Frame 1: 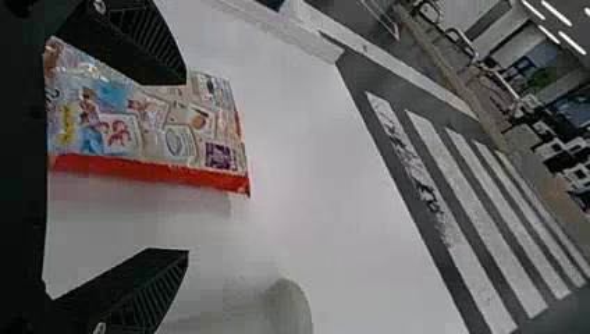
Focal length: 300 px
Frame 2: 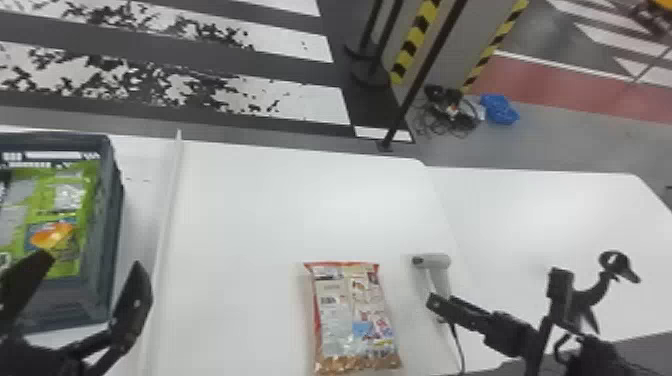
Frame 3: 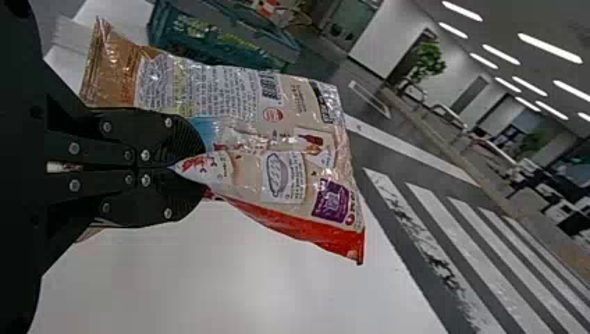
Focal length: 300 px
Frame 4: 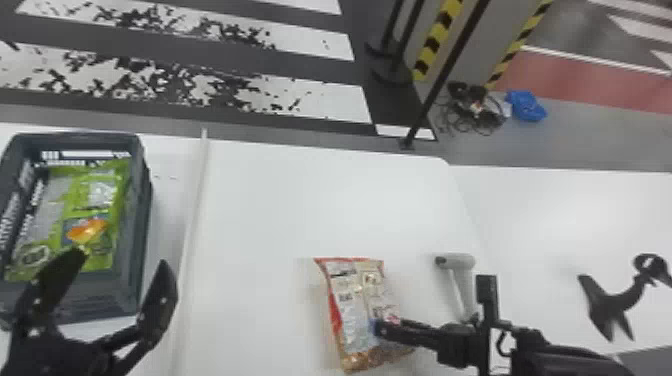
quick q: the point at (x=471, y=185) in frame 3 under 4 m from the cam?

no

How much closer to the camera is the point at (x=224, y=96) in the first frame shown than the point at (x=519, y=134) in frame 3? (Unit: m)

11.41

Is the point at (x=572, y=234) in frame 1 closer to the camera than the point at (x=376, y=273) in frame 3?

no

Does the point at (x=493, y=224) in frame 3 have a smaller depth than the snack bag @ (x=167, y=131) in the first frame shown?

no

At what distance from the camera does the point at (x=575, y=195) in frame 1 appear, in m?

7.09

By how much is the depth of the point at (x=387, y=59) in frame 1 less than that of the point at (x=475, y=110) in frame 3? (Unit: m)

7.29

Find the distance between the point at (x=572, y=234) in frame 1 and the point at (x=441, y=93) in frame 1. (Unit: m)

3.26

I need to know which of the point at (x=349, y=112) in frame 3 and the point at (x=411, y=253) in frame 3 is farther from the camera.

point at (x=349, y=112) in frame 3

